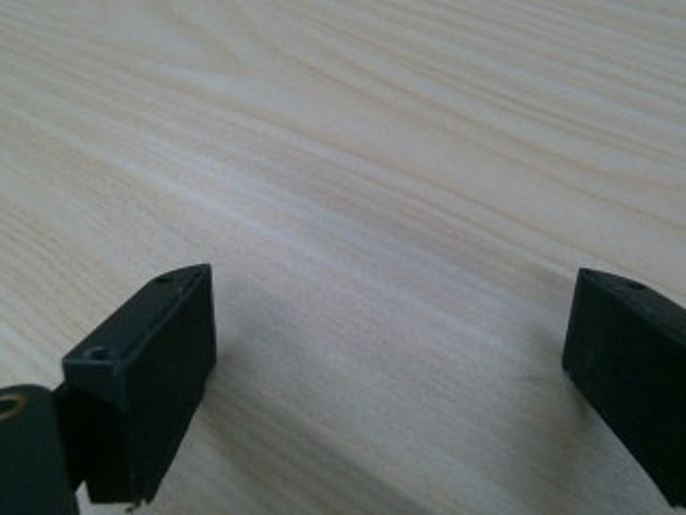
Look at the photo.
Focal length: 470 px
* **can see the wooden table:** 1.
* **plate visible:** 0.
